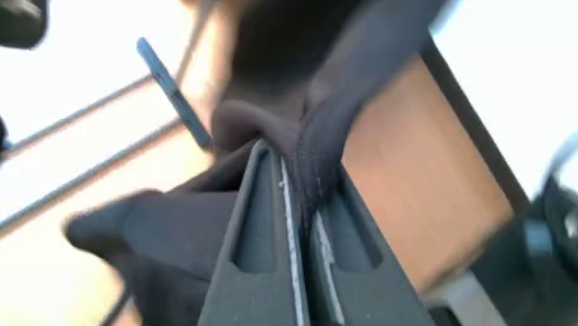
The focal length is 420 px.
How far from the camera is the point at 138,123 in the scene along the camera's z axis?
117.7cm

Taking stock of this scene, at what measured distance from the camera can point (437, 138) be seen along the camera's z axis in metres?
1.578

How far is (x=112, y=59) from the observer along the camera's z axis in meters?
1.191

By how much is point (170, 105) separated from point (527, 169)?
1.235 m

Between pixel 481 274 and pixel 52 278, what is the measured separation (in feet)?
3.258

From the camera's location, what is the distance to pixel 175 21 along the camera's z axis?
4.234 feet

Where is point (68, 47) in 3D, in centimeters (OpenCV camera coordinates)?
(-63.7, -33.2, 115.4)

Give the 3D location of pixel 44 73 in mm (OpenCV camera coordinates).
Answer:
(-686, -251, 1113)

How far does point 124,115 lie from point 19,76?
0.296 metres

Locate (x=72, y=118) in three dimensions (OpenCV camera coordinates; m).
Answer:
(-0.605, -0.125, 1.116)

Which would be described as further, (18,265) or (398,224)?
(398,224)

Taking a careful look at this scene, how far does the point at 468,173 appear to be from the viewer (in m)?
1.587

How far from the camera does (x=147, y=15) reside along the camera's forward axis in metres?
1.263

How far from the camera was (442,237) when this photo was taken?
1481 mm

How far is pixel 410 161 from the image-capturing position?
151.2 cm

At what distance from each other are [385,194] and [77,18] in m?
1.126

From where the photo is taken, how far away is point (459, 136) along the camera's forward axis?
1.613m

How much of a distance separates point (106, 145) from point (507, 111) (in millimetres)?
1305

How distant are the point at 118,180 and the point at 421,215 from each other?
1007mm

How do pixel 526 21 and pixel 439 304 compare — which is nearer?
pixel 439 304

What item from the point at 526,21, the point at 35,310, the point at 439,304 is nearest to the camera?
the point at 439,304

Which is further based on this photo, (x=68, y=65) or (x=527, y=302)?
(x=68, y=65)

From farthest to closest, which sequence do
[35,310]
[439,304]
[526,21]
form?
[526,21] → [35,310] → [439,304]
